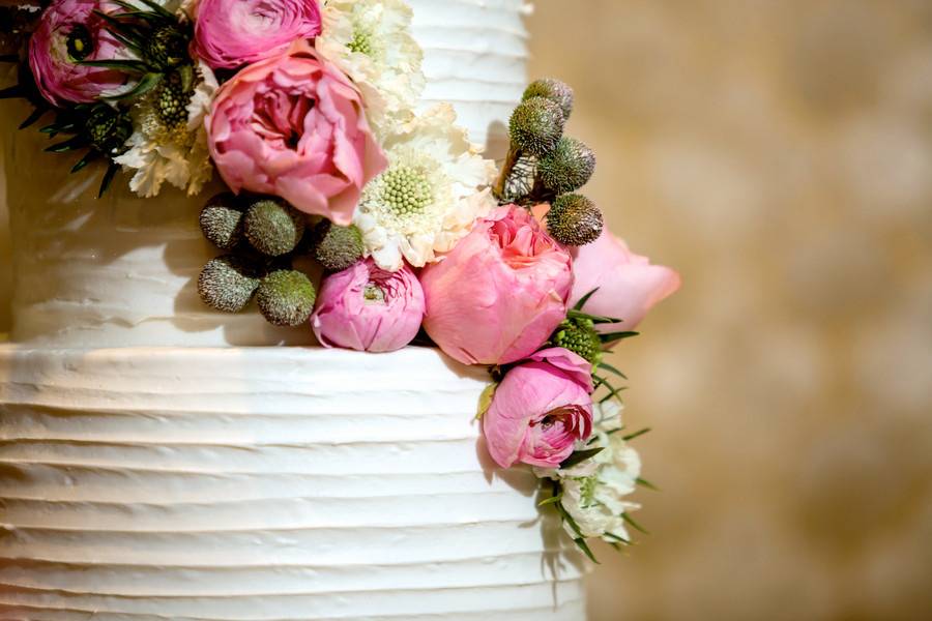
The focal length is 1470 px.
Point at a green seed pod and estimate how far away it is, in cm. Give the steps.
Location: (228, 284)
Edges: (198, 291), (260, 274)
Size in the image = √((260 − 198)² + (291 − 274)²) = 64 px
Real size ≈ 1.8 cm
Distance = focal length × real size / size in the image = 1470 × 1.8 / 64 = 41.3 cm
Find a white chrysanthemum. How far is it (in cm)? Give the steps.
Location: (425, 193)
Edges: (383, 267), (454, 112)
Size in the image = √((454 − 383)² + (267 − 112)²) = 170 px
Real size ≈ 5.0 cm
Distance = focal length × real size / size in the image = 1470 × 5.0 / 170 = 43.2 cm
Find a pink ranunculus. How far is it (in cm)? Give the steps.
Location: (294, 134)
Edges: (228, 82), (362, 185)
Size in the image = √((362 − 228)² + (185 − 82)²) = 169 px
Real size ≈ 4.6 cm
Distance = focal length × real size / size in the image = 1470 × 4.6 / 169 = 40.0 cm
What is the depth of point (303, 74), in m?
0.40
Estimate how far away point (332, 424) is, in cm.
41.8
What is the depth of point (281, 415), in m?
0.42
